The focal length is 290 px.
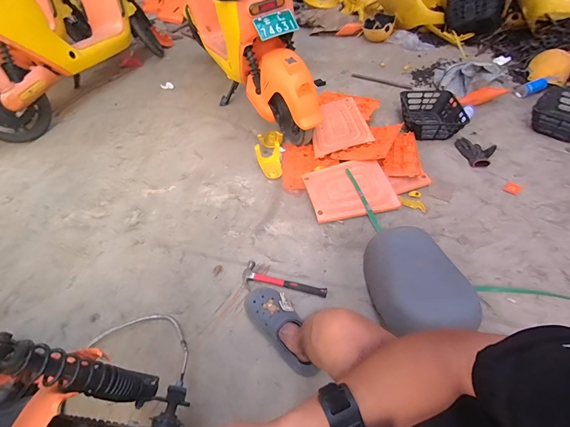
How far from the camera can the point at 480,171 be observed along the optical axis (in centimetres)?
127.0

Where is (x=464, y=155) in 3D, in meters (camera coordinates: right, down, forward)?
(0.824, -0.267, 1.335)

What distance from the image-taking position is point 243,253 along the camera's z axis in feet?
3.355

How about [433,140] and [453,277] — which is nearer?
[453,277]

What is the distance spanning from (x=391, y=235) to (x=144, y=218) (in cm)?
91.3

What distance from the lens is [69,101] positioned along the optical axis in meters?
1.801

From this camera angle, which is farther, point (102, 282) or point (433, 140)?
point (433, 140)

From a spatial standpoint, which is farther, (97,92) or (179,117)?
(97,92)

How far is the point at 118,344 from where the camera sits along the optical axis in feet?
2.787

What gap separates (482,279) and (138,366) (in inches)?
41.86

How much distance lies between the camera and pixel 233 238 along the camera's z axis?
3.498ft

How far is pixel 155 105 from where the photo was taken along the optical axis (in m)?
1.699

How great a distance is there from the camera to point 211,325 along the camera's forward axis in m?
0.860

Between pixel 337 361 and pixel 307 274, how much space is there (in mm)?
568

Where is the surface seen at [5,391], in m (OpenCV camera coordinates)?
(-0.493, 0.315, 0.515)

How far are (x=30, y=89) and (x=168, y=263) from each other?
119.5 centimetres

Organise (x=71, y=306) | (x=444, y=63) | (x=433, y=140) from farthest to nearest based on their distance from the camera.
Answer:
1. (x=444, y=63)
2. (x=433, y=140)
3. (x=71, y=306)

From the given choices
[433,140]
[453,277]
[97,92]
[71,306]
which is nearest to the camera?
[453,277]

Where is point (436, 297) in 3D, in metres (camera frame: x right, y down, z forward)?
(0.399, 0.221, 0.766)

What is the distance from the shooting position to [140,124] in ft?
5.209

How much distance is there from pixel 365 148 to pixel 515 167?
2.202 feet

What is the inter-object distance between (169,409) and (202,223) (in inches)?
25.93

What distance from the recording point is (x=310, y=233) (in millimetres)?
1062
